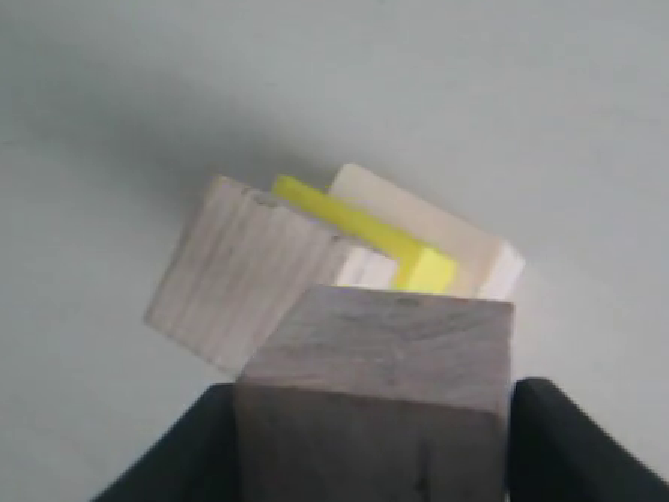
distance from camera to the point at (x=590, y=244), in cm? 35.7 centimeters
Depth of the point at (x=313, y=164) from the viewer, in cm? 41.4 centimeters
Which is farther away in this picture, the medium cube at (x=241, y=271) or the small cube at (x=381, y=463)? the medium cube
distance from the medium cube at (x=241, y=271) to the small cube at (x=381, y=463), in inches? 4.4 inches
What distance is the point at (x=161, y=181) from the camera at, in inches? 17.6 inches
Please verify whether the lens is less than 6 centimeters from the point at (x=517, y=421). no
